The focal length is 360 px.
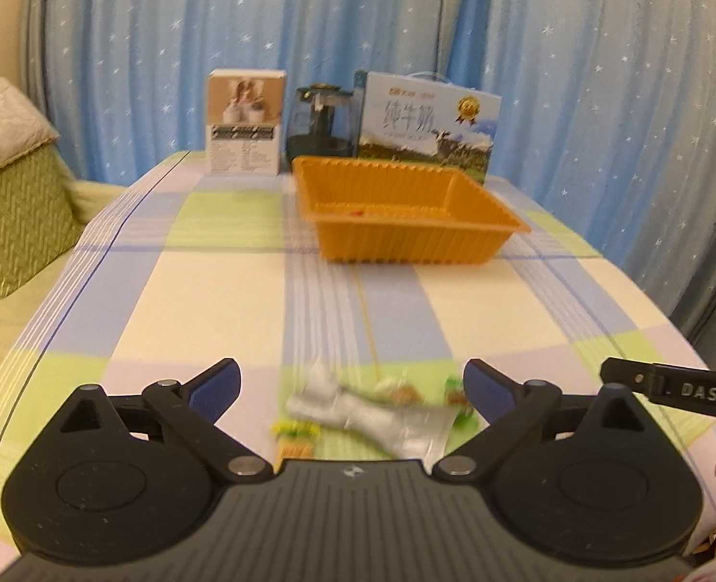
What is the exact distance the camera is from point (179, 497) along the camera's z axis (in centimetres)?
4.8

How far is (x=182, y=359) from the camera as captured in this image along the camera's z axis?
0.856 ft

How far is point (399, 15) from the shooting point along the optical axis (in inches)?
24.55

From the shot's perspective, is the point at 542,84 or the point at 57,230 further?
the point at 57,230

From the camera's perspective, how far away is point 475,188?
0.496m

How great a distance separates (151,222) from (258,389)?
31.2cm

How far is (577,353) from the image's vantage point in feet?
1.066

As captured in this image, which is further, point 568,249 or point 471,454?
point 568,249

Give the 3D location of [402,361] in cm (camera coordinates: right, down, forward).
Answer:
(3.8, 5.9, 29.8)

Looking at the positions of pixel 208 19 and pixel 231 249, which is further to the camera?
pixel 208 19

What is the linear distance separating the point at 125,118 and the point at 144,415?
4.113 ft

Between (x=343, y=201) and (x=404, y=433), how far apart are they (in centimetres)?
38.4

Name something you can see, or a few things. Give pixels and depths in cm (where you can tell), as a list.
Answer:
- orange plastic tray [410, 221]: 36.0 cm
- dark glass jar [320, 122]
- small white box [245, 122]: 54.8 cm
- milk carton box [427, 122]: 60.5 cm
- green cushion [20, 216]

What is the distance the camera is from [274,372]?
26.9 centimetres

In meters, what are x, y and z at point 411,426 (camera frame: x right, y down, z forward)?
(0.036, 0.090, 0.225)

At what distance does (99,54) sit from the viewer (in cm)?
74.8

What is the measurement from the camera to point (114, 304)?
29.3 centimetres

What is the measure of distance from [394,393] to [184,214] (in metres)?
0.379
